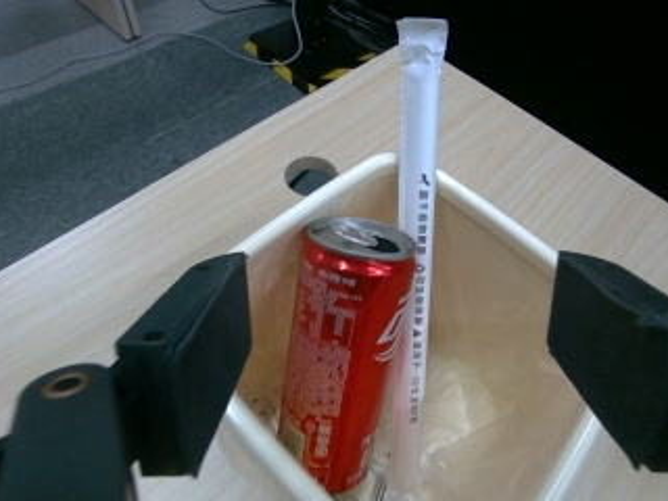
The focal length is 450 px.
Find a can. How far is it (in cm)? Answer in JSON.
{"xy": [355, 261], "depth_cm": 19.7}
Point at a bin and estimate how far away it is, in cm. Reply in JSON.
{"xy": [483, 370], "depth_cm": 31.2}
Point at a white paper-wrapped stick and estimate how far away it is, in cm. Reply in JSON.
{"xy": [420, 32], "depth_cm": 21.4}
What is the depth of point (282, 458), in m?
0.153
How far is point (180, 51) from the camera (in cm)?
146.7
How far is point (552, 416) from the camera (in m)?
0.234
